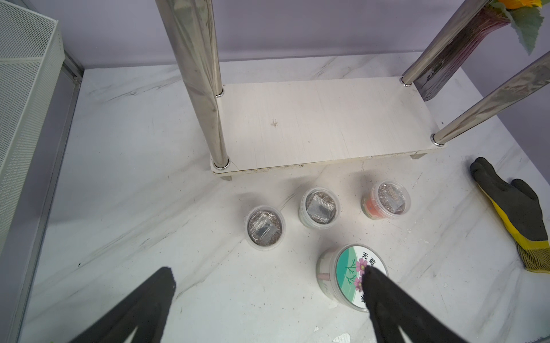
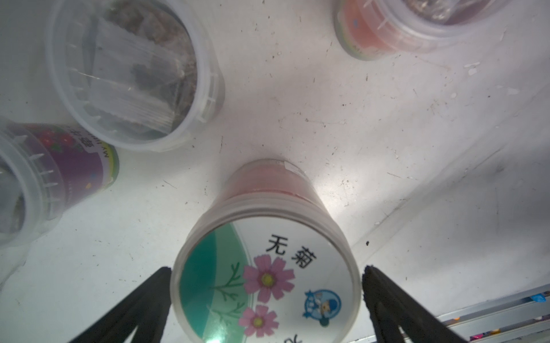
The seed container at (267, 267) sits 0.080 meters from the camera.
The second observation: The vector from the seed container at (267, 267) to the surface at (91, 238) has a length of 0.190 meters.
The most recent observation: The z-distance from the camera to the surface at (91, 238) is 0.177 meters.
